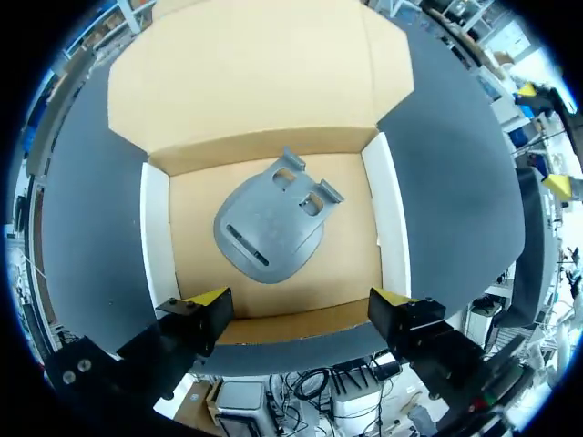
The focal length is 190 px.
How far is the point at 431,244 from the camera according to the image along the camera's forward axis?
17.8 cm

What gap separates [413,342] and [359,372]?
1.022m

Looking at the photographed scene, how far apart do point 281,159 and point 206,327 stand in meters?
0.135

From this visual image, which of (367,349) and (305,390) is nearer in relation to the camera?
(367,349)

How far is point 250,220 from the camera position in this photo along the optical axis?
0.151 meters

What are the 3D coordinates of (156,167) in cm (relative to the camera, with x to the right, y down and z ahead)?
(-13.0, -5.2, 13.2)

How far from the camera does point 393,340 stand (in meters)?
0.070

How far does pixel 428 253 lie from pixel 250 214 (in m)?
0.189

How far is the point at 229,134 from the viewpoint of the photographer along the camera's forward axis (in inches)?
4.91

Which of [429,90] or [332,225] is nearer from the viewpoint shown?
[332,225]

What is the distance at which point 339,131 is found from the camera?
14.2cm

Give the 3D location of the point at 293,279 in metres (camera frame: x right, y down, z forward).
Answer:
(-0.005, 0.047, 0.161)

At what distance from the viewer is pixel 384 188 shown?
0.501 ft

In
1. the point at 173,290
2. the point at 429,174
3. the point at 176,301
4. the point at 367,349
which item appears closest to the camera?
the point at 176,301

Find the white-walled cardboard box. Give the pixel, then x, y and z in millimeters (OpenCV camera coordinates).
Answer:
[154, 239], at (-121, 12, 125)

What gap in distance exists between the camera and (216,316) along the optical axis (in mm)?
88

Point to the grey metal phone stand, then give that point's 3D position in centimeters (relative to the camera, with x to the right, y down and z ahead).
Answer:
[271, 228], at (-2.3, 0.3, 15.2)

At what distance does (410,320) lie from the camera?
6.1 cm

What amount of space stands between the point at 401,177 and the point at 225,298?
19.5 cm
